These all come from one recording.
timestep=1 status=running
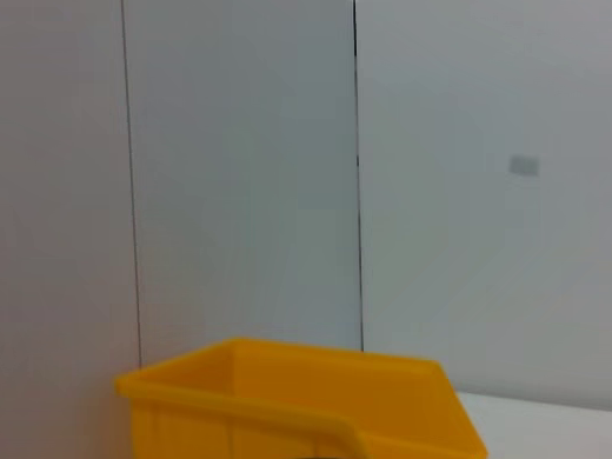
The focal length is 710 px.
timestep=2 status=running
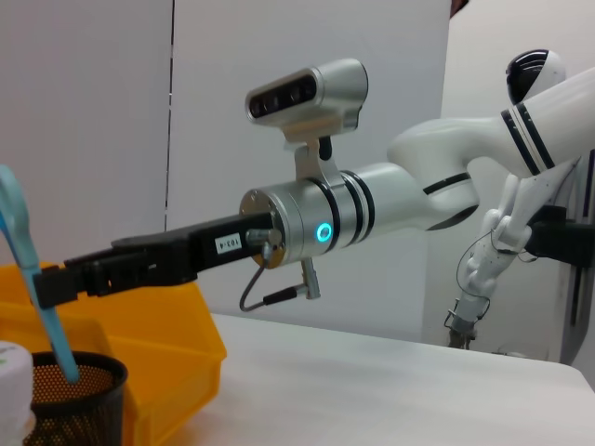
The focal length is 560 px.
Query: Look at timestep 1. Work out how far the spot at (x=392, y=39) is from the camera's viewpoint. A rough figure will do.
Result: approximately 85 centimeters
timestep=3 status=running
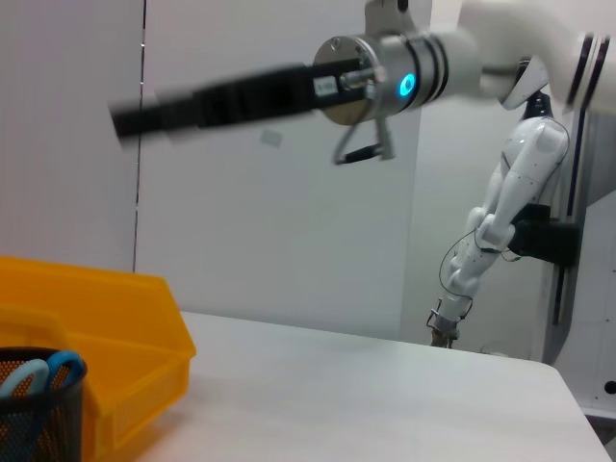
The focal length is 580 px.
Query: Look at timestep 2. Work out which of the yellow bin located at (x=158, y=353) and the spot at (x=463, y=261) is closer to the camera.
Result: the yellow bin located at (x=158, y=353)
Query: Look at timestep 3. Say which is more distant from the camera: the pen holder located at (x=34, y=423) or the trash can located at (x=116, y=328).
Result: the trash can
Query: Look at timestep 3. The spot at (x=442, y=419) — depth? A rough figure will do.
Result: approximately 55 centimeters
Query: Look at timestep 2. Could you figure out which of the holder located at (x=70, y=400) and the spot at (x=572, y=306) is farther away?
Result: the spot at (x=572, y=306)
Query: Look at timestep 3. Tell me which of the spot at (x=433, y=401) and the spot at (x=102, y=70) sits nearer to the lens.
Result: the spot at (x=433, y=401)
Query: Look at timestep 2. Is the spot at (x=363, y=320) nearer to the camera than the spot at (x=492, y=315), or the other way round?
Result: the spot at (x=363, y=320)
